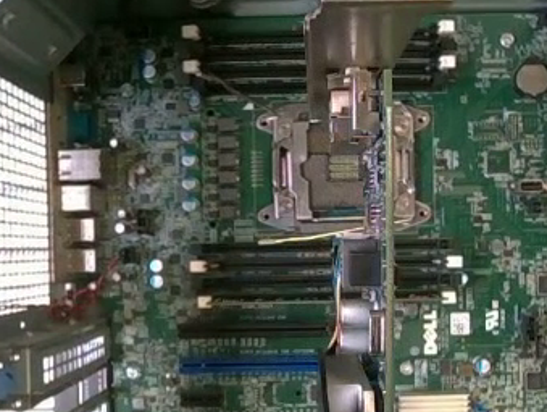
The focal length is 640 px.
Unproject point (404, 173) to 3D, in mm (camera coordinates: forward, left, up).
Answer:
(373, -77, 18)

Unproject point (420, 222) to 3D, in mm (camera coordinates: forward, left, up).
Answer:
(375, -87, -10)

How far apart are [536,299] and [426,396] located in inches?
3.45

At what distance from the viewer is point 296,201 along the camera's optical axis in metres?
0.378

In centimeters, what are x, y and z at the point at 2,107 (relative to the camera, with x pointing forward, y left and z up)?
(30.2, 12.4, 4.4)

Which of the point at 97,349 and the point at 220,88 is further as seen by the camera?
the point at 220,88

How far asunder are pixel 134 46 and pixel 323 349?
0.214 metres

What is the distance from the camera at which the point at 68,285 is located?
362 mm

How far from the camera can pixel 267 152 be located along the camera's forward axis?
384 mm

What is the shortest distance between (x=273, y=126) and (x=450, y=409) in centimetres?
19.8

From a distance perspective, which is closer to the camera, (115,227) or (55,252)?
(55,252)

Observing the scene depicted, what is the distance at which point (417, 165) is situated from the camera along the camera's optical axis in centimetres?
37.8

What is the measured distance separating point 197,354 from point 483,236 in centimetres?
18.4

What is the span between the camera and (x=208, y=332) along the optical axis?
37.6 centimetres

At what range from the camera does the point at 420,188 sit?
377mm

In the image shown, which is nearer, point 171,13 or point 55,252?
point 55,252

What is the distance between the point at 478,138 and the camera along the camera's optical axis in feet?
1.238

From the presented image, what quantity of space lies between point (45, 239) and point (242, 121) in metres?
0.130

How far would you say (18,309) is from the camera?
310 mm

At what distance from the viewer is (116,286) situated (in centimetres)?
38.3

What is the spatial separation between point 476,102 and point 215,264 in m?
0.182
